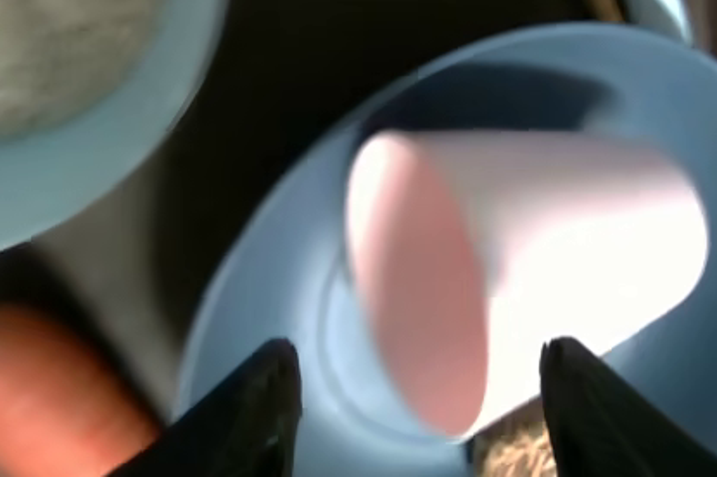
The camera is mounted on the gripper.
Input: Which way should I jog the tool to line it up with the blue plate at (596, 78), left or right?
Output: right
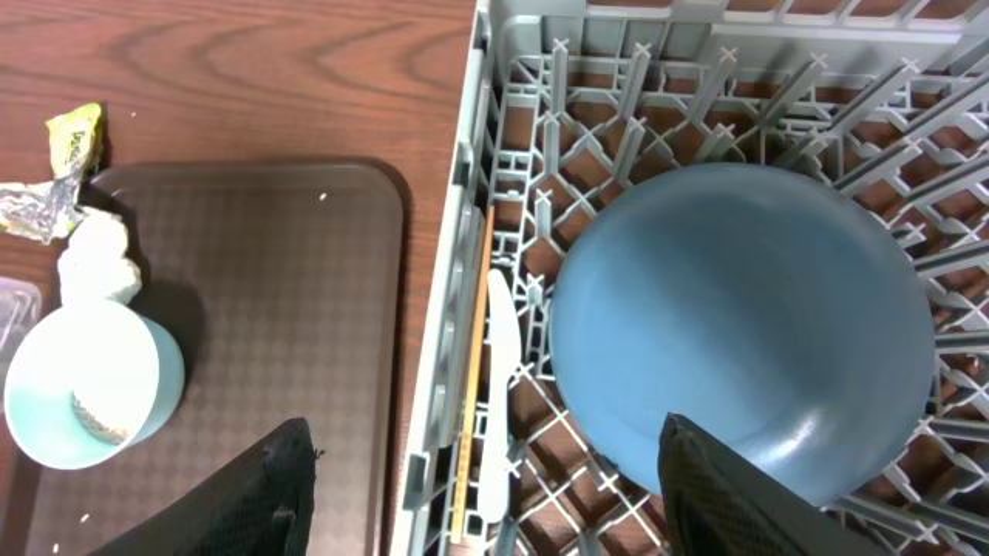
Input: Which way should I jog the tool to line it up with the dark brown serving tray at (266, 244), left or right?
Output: left
